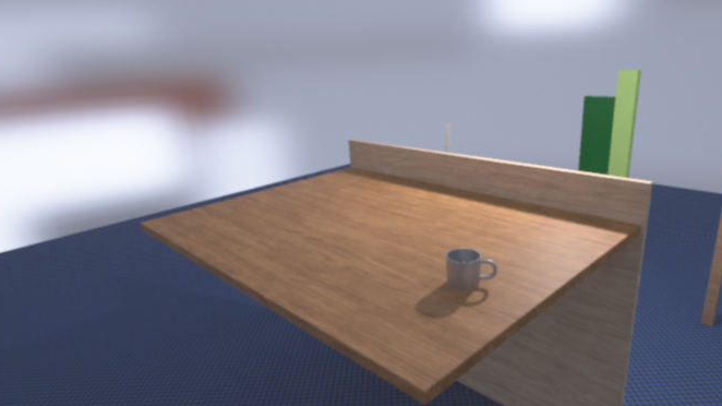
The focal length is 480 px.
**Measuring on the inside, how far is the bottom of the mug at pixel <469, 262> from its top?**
7 centimetres

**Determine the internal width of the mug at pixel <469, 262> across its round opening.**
8 centimetres

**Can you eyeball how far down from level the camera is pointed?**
17 deg

